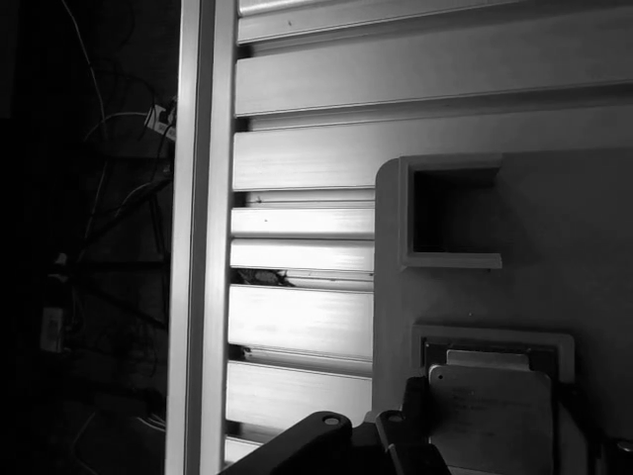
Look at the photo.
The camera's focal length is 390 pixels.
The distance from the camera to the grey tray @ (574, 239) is 160 millimetres.
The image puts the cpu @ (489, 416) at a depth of 139 millimetres.
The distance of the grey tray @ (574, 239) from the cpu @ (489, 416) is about 81 millimetres.
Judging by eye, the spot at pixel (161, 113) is 1164 millimetres from the camera.
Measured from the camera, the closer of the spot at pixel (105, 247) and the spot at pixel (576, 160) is the spot at pixel (576, 160).
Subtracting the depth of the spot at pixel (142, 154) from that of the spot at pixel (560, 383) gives -1053 millimetres.
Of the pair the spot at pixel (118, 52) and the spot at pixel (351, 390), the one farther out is the spot at pixel (118, 52).
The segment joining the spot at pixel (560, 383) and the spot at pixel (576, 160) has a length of 91 millimetres.
